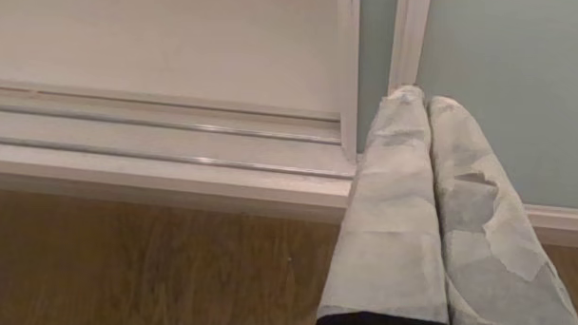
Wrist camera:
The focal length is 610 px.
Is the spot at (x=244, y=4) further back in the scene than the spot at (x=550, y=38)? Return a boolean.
true

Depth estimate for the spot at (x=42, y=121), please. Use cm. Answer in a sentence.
The depth of the spot at (x=42, y=121) is 72.3 centimeters.

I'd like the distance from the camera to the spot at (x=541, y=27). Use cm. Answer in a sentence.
The distance from the camera to the spot at (x=541, y=27) comes out to 36.7 centimeters.

